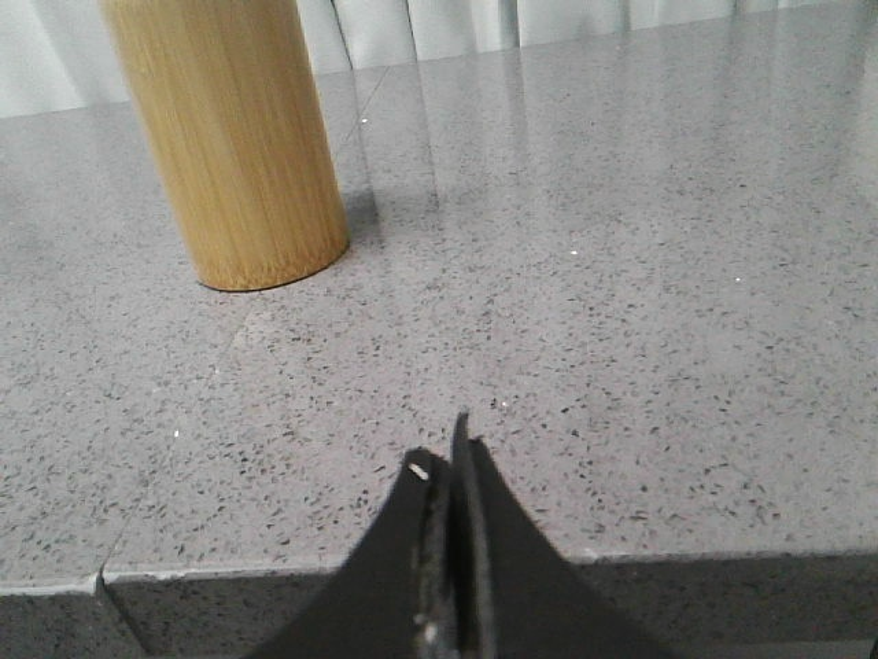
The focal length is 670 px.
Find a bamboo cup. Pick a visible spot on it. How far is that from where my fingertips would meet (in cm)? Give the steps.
Where the fingertips would meet: at (452, 499), depth ~ 11.7 cm
Bamboo cup: at (235, 139), depth ~ 28.7 cm
Forward = object depth - fingertip depth = 28.7 - 11.7 = 17.0 cm
Right of the fingertips ~ -8.7 cm
Down from the fingertips ~ -10.6 cm
Straight-line distance = sqrt(forward**2 + right**2 + down**2) = sqrt(17.0**2 + (-8.7)**2 + (-10.6)**2) = 21.8 cm
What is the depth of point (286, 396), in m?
0.249
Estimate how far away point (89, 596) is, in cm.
18.9
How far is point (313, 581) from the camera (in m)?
0.183
